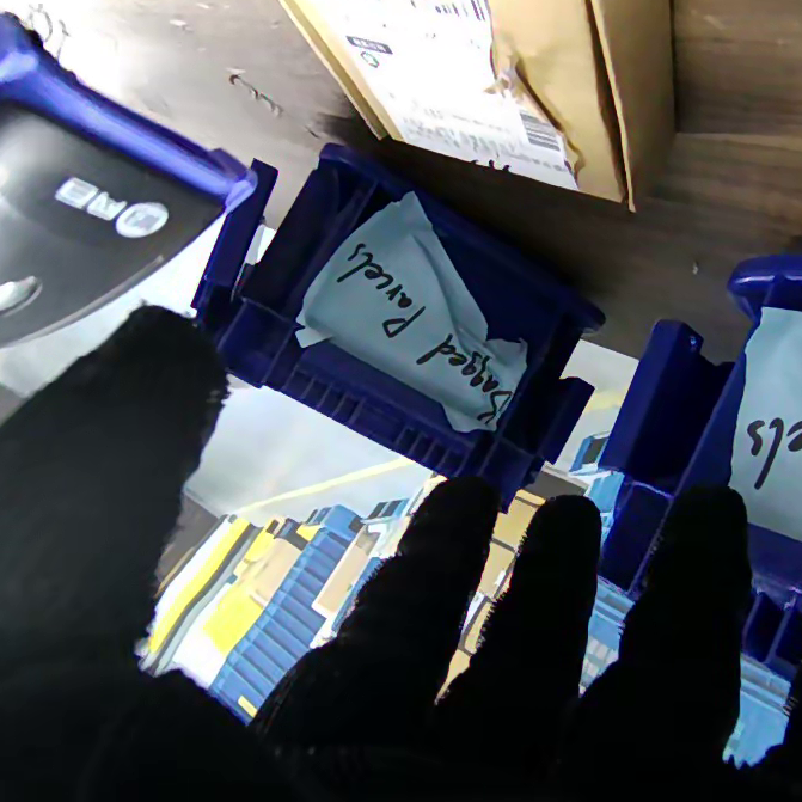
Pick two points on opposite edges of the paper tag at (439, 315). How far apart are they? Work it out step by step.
Actual size ≈ 12.3 cm
Edges: (332, 256), (525, 362)
Size in the image = √((525 − 332)² + (362 − 256)²) = 220 px
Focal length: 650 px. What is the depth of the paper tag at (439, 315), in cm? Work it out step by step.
Depth = focal length × actual size / size in the image = 650 × 12.3 / 220 = 36.3 cm
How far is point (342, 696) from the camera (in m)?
0.10
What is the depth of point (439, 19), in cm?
17.1
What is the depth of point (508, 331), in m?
0.38
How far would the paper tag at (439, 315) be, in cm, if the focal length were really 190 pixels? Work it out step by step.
Depth = focal length × actual size / size in the image = 190 × 12.3 / 220 = 10.6 cm
